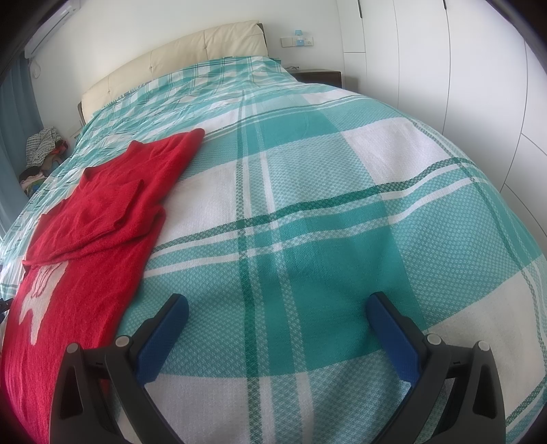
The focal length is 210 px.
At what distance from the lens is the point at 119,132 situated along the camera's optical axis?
68.6 cm

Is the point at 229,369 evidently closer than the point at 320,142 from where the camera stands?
Yes

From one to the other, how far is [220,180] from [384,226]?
5.47 inches

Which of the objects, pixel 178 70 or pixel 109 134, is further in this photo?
pixel 178 70

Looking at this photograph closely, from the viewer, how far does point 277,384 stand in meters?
0.081

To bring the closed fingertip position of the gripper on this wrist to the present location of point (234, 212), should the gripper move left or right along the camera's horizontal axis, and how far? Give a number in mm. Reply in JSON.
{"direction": "left", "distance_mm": 32}

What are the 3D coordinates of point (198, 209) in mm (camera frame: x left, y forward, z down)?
(63, 164, -21)

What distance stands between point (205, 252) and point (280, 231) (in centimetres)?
5.3

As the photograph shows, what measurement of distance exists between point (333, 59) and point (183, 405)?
6.634 ft

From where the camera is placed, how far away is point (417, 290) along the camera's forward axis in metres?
0.096

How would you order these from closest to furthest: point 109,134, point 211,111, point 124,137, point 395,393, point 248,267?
point 395,393
point 248,267
point 211,111
point 124,137
point 109,134

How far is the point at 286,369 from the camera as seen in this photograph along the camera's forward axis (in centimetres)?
8.6

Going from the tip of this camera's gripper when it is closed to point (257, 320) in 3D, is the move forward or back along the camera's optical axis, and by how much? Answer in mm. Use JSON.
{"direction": "back", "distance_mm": 25}

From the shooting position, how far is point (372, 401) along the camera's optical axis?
0.219ft

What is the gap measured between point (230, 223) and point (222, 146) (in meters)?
0.117

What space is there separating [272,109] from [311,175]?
0.533ft

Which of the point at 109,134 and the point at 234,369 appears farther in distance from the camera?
the point at 109,134

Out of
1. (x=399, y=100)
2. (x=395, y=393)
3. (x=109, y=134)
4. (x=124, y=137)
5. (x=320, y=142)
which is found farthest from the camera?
(x=399, y=100)

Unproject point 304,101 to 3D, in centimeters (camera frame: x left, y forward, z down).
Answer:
(-4.1, 25.9, -19.3)

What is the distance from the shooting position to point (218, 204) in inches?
6.39

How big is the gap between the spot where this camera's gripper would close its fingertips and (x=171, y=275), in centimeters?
7.4

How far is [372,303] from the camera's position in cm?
9.4

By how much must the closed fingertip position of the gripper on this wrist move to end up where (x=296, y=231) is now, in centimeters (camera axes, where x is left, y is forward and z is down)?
(-1.2, 0.2, -3.9)

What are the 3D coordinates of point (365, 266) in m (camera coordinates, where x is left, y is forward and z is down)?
(-0.051, 0.112, 0.018)

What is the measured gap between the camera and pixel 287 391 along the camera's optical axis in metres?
0.078

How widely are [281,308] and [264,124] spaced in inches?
8.20

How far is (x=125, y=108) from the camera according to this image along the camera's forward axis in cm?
96.3
